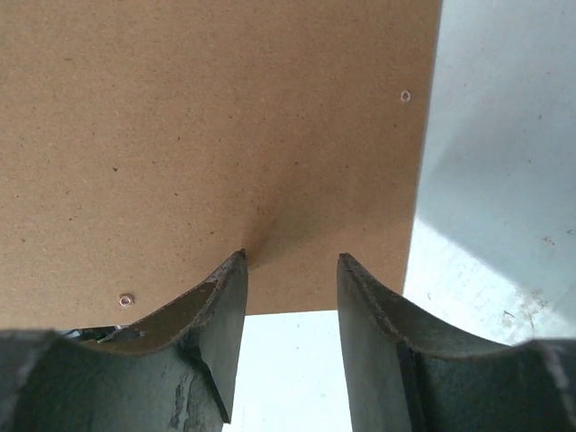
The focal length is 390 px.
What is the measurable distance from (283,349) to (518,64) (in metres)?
0.19

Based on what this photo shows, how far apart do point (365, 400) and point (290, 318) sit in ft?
0.47

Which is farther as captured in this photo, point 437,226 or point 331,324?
point 331,324

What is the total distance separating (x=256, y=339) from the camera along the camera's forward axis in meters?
0.25

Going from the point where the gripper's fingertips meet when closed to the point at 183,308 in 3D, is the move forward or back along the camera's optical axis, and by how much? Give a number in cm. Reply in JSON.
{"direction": "back", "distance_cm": 5.8}

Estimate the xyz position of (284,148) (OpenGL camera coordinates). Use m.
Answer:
(-0.001, 0.026, -0.150)

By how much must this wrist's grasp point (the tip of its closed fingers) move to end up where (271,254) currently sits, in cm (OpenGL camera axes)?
(-0.8, 0.1, -1.4)

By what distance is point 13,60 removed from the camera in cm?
12.5

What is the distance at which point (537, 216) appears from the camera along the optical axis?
0.13m

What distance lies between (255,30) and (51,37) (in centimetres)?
6.6

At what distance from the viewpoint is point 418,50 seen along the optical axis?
144mm

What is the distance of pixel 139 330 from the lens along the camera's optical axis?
0.255 feet

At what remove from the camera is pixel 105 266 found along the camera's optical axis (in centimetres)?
15.3

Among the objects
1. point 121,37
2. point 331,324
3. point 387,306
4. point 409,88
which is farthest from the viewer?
point 331,324

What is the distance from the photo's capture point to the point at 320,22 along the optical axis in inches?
5.32

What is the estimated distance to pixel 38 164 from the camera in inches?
5.42

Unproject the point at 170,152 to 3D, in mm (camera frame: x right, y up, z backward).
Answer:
(-43, 23, -144)

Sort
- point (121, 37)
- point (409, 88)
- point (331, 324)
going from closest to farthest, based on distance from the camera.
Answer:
point (121, 37) → point (409, 88) → point (331, 324)

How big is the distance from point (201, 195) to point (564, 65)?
0.431 ft

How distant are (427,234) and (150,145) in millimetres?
115

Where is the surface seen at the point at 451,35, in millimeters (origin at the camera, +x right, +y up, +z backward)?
(61, 67, -143)

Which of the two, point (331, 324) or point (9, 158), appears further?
point (331, 324)

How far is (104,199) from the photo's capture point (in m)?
0.14

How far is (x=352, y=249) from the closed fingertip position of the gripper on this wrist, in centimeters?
3.2

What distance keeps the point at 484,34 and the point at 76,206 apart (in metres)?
0.16

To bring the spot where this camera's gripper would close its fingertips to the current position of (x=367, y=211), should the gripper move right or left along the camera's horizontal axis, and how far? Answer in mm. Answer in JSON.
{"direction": "right", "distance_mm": 32}
